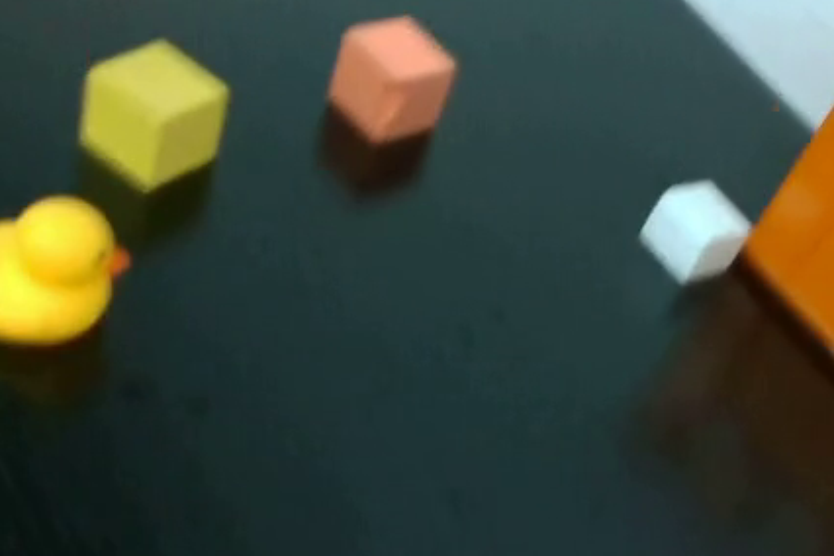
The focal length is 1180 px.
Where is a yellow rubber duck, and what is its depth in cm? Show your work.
Pixel: (42, 269)
Edges: (46, 200), (46, 343)
Size in the image = 343 − 200 = 143 px
Real size ≈ 4.6 cm
Distance from the camera = focal length × real size / size in the image = 1180 × 4.6 / 143 = 38.0 cm
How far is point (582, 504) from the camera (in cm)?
43.9
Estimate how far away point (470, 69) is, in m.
0.591
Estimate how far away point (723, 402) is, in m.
0.509
